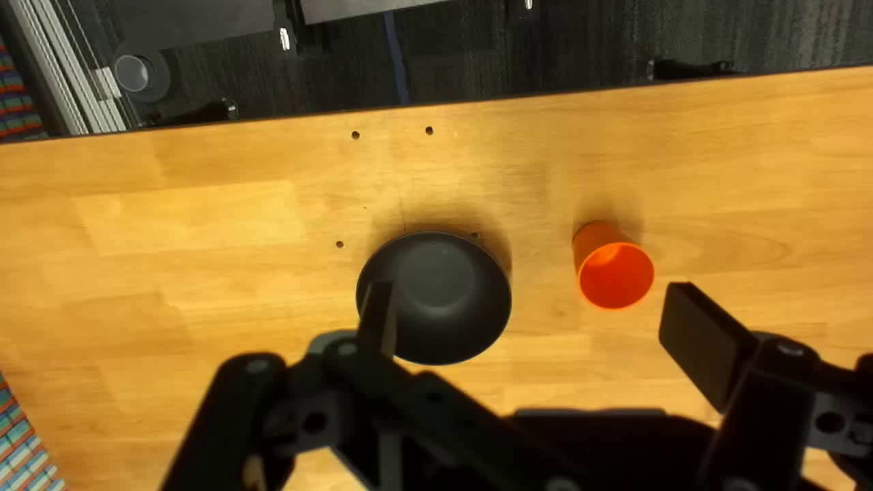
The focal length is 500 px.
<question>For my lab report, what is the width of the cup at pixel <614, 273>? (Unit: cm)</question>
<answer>The cup at pixel <614, 273>: about 8.0 cm.</answer>
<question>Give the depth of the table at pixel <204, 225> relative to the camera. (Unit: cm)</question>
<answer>I'd estimate 60.7 cm.</answer>
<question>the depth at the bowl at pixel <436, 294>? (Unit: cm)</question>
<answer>Roughly 61.9 cm from the viewpoint.</answer>
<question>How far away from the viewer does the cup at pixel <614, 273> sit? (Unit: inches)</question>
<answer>The cup at pixel <614, 273> sits about 22.4 in away.</answer>
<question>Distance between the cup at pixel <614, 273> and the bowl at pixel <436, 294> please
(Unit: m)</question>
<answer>~0.211 m</answer>
